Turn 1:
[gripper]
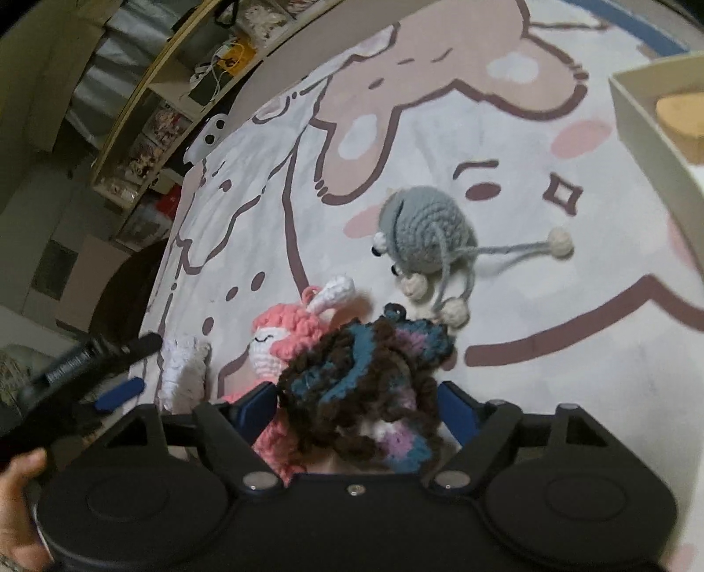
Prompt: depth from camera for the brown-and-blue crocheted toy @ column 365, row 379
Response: about 0.135 m

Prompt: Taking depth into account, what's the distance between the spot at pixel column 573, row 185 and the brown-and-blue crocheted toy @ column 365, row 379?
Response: about 0.166 m

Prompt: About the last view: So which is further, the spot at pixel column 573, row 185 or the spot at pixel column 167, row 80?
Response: the spot at pixel column 167, row 80

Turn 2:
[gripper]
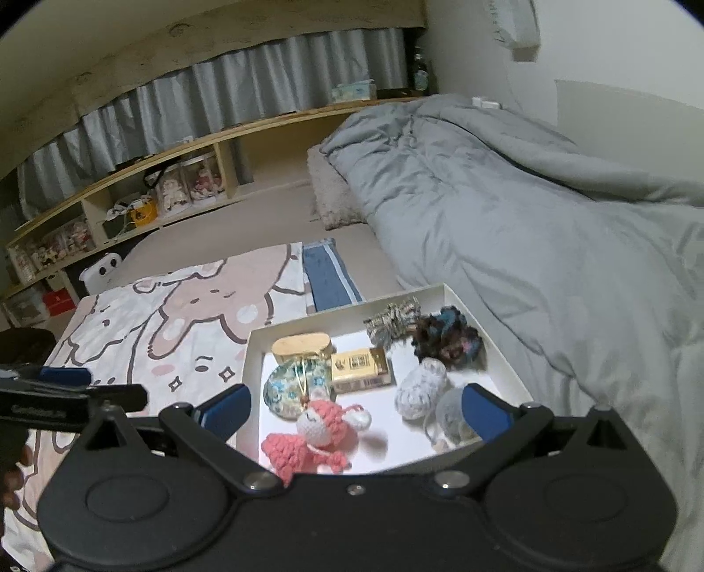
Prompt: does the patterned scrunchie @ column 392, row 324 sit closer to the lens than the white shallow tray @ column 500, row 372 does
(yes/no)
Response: no

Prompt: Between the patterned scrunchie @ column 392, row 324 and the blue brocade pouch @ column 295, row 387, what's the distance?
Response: about 0.166 m

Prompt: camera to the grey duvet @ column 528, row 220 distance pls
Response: about 0.439 m

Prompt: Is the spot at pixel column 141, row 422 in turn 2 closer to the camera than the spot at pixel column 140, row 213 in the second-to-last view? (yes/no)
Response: yes

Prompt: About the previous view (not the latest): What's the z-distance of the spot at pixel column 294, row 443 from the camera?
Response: about 0.169 m

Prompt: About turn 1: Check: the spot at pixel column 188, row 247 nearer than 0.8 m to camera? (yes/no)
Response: yes

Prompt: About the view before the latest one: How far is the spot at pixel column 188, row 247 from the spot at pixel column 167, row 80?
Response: about 0.967 m

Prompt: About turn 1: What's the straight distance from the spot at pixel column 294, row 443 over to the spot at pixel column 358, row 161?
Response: about 0.241 m

